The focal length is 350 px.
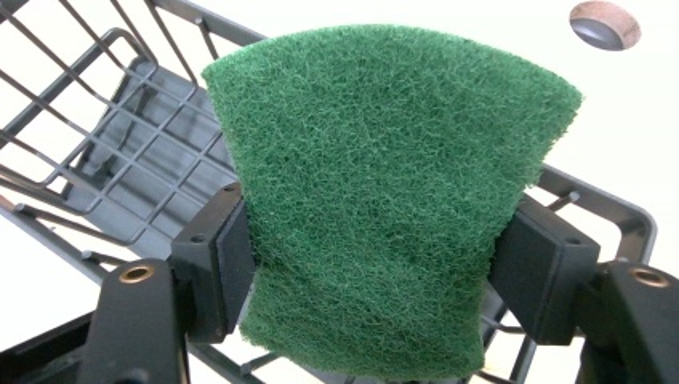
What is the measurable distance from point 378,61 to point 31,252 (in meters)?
0.229

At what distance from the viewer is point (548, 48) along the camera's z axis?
0.243m

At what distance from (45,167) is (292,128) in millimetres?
220

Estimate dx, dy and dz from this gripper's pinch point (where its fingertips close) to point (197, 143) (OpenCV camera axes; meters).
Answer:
(-0.083, -0.034, 0.070)

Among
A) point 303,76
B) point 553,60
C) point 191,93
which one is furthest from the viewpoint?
point 553,60

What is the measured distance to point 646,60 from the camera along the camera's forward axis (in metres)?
0.239

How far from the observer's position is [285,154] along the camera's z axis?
79 mm

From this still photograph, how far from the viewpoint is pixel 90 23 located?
0.832ft

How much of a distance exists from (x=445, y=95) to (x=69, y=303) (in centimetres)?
21.5

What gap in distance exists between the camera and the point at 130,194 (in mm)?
181

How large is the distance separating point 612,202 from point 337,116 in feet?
0.261

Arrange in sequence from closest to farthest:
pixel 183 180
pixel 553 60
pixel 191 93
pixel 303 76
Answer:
pixel 303 76 < pixel 183 180 < pixel 191 93 < pixel 553 60

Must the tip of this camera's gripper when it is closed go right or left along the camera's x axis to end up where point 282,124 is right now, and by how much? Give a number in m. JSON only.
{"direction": "left", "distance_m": 0.021}

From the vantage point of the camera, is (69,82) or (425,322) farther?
(69,82)

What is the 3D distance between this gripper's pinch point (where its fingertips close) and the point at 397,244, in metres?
0.031

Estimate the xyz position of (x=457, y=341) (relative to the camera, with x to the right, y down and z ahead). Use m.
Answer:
(0.030, 0.038, 0.087)

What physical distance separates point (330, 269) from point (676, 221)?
0.226m

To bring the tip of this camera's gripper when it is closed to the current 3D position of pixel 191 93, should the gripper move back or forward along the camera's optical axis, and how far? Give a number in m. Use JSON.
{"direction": "forward", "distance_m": 0.072}

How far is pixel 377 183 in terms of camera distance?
7.9cm

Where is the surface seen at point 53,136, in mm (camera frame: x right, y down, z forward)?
(-183, -36, 222)

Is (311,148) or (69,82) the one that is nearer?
(311,148)

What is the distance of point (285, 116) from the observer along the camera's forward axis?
77mm

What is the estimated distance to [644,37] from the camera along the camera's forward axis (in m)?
0.246

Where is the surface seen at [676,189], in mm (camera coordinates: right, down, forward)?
(201, -2, 205)

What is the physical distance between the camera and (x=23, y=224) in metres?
0.098

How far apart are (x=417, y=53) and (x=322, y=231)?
44 millimetres

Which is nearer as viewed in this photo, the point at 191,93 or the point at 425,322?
the point at 425,322
